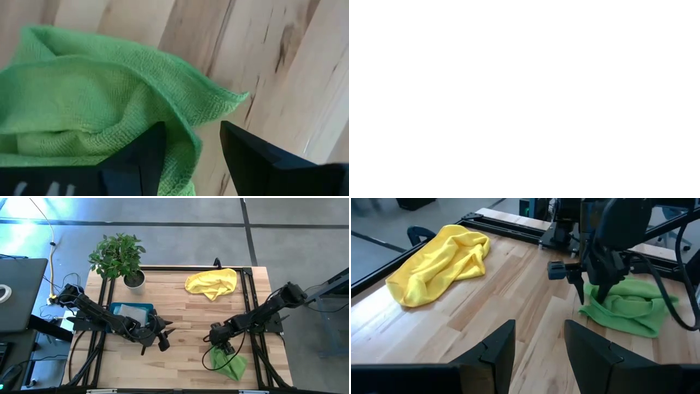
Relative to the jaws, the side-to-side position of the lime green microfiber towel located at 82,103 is 70 mm to the left.
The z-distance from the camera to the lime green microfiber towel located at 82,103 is 111 mm.
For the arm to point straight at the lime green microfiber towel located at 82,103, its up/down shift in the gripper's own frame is 14 mm up.
